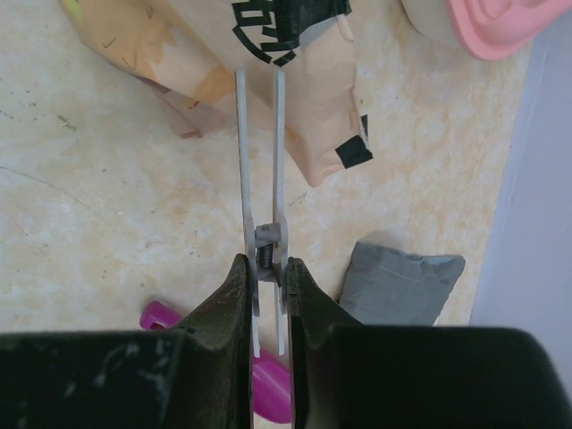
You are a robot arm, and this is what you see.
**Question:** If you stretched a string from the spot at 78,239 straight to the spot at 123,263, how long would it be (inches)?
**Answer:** 1.6 inches

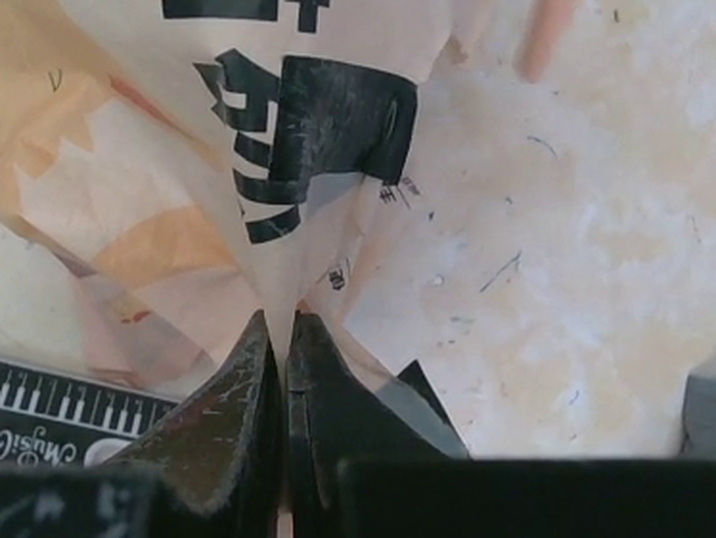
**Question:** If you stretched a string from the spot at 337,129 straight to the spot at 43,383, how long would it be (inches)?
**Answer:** 6.9 inches

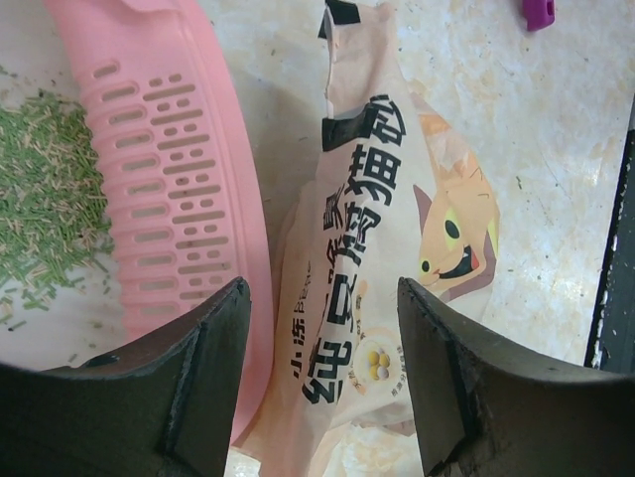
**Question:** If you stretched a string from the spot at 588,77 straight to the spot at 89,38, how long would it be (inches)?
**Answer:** 19.5 inches

